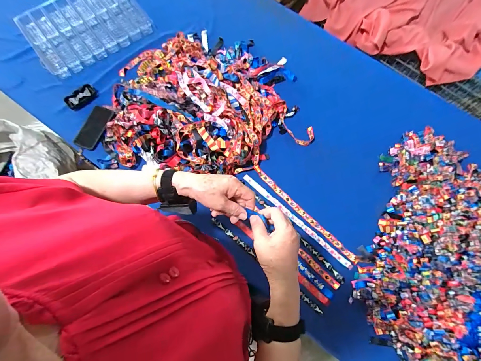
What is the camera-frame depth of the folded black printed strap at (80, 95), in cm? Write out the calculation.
Edge pixels: (68, 107), (95, 88)
True span across the line of sight ≈ 11.9 cm
Span in the image = sqrt((95 - 68)^2 + (107 - 88)^2) = 33 px
Focal length ≈ 240 px
Distance from the camera = focal length * true span / span in the image = 240 * 11.9 / 33 = 86.5 cm
